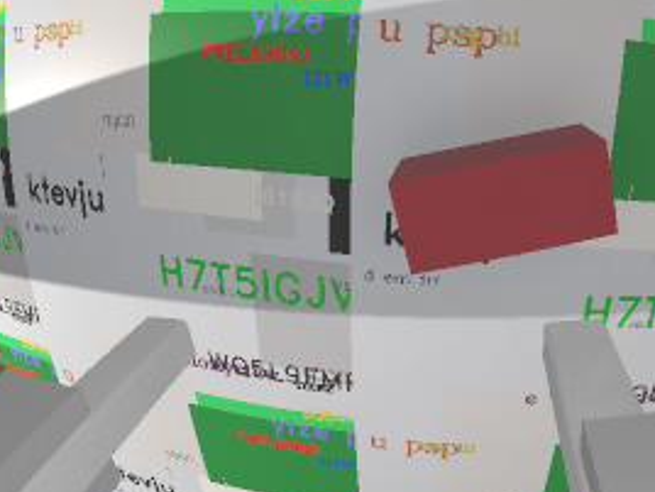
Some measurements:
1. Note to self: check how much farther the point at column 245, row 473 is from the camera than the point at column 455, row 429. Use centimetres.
5.8cm.
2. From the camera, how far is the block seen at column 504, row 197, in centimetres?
18.5cm.
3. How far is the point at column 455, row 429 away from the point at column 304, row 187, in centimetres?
16.5cm.
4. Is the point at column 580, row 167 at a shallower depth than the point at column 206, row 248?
Yes.
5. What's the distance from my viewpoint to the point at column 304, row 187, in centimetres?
25.2cm.
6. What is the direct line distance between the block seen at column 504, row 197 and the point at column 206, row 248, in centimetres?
16.5cm.
